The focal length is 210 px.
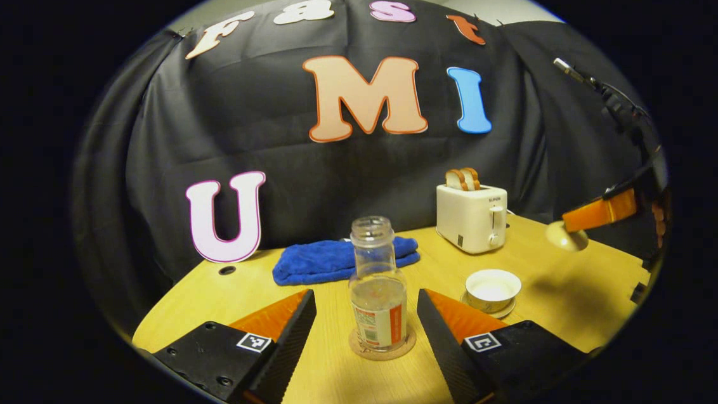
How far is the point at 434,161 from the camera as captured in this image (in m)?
0.59

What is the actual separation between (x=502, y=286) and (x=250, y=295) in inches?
17.70

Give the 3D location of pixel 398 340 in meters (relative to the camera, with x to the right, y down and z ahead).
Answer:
(0.042, 0.179, 0.176)

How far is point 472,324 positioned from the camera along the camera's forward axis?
78 mm

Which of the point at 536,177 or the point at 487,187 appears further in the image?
the point at 536,177

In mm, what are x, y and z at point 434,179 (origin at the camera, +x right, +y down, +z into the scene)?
(238, -83, 603)

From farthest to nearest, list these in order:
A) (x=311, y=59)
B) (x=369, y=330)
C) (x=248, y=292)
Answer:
(x=311, y=59) → (x=248, y=292) → (x=369, y=330)

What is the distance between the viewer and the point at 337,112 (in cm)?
50.1

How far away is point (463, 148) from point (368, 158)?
0.31 m

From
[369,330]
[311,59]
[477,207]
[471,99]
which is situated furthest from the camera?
[471,99]

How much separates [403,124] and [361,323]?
554mm

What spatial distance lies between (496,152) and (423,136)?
0.28m

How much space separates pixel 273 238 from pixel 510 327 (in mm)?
612

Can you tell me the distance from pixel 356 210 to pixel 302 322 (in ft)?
1.63

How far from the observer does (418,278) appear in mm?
355

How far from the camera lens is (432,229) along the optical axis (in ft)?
2.00

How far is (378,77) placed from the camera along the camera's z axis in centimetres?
49.0

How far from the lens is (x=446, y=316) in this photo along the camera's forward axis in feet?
0.30

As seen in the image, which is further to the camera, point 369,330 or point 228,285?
point 228,285

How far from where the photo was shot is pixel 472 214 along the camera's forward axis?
396 mm

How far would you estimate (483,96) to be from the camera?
516mm

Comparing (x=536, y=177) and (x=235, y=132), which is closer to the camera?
(x=235, y=132)

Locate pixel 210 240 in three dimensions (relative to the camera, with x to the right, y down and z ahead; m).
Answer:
(-0.433, 0.122, 0.466)
